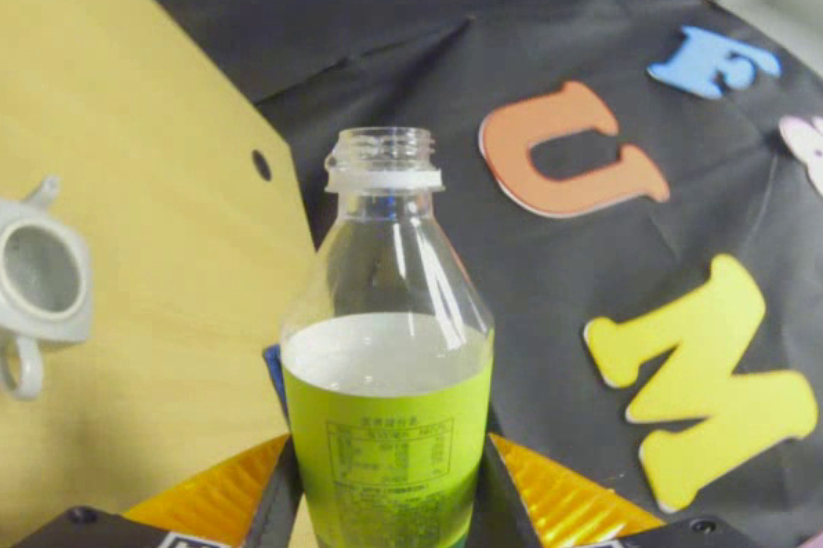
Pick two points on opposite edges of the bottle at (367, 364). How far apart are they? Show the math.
Actual size: about 5.2 cm
Opposite edges: (282, 364), (490, 364)
Size in pixels = 490 - 282 = 208 px
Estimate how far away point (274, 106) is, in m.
0.967
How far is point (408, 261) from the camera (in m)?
0.106
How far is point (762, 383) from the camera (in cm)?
43.9
